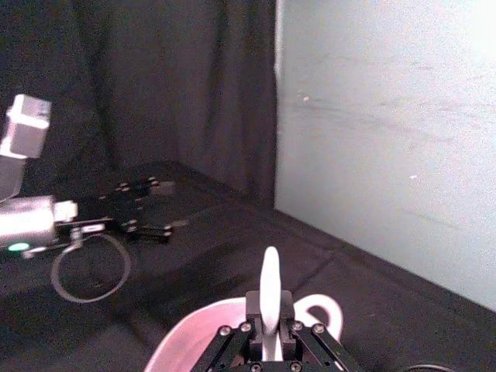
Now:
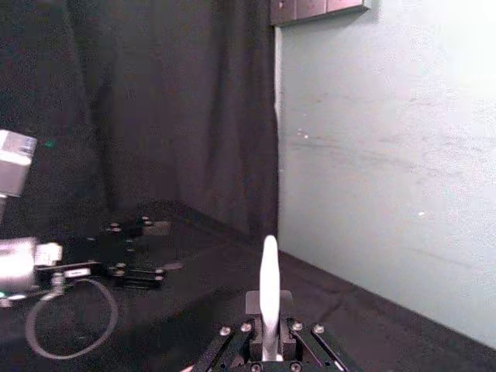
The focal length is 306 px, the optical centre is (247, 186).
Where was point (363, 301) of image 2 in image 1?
[353, 256]
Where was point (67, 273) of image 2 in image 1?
[83, 229]
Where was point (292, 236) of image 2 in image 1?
[289, 196]
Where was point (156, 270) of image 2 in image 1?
[165, 227]
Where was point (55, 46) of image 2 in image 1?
out of view
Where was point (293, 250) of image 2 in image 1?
[289, 210]
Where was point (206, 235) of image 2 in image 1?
[207, 195]
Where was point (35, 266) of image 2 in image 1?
[54, 222]
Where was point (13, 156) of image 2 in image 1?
[31, 120]
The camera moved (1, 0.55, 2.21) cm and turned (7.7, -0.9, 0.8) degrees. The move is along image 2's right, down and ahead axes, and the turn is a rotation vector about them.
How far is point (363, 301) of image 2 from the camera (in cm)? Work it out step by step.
In image 1: (353, 256)
Lens distortion: small
With the camera's turn undone = (353, 256) rotated by (-7.7, 0.9, -0.8) degrees = (364, 300)
Shift in x = 364 − 363 = 1 px, too small to triangulate
Estimated depth ≈ 44.6 cm
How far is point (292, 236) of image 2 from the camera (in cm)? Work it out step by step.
In image 1: (289, 196)
Lens distortion: small
With the camera's turn undone = (289, 196) rotated by (-7.7, 0.9, -0.8) degrees = (295, 237)
Shift in x = 295 − 292 = 3 px, too small to triangulate
Estimated depth ≈ 96.6 cm
